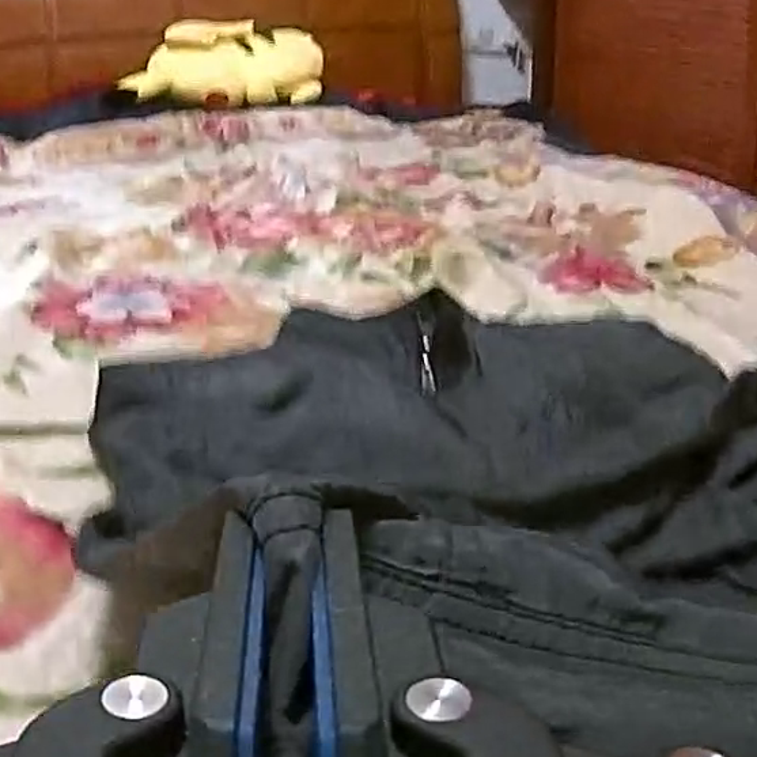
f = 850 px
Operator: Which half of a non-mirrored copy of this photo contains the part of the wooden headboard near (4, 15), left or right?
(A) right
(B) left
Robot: B
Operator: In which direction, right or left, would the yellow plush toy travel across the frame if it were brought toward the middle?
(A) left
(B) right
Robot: B
